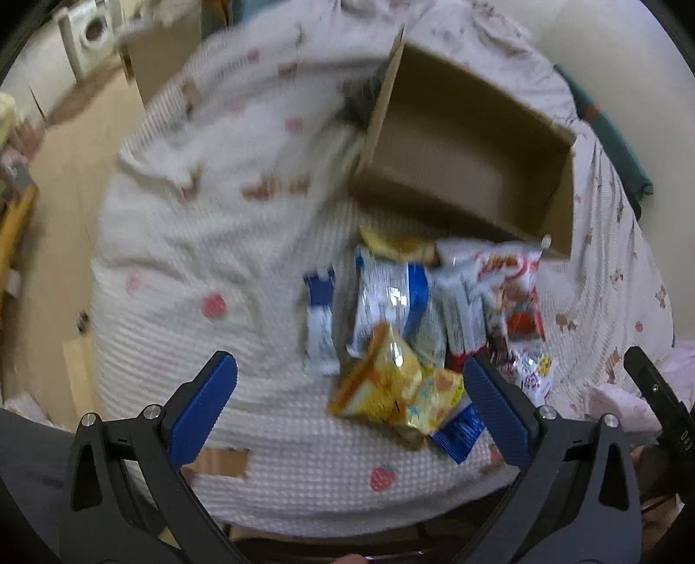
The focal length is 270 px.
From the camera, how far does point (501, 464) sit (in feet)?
0.754

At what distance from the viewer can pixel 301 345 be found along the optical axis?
241 millimetres

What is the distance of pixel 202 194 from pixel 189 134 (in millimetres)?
127

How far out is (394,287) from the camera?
0.831ft

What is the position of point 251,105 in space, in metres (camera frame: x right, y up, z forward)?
(-0.147, 0.261, 0.323)

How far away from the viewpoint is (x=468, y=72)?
226mm

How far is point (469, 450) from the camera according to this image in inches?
8.36

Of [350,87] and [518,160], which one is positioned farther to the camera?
[350,87]

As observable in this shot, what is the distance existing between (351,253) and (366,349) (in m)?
0.105

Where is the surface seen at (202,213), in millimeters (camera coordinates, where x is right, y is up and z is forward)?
(-167, 74, 266)

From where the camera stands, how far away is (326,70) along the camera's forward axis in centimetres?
35.5

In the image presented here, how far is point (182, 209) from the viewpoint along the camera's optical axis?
0.262m

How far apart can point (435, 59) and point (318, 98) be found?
205mm

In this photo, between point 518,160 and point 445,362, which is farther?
point 518,160

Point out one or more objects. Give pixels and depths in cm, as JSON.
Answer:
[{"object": "yellow snack bag", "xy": [393, 384], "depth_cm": 20.8}]

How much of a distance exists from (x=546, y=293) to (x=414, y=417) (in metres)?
0.313

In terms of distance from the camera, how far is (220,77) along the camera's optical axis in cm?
28.5

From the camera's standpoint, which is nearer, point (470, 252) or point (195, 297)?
point (195, 297)
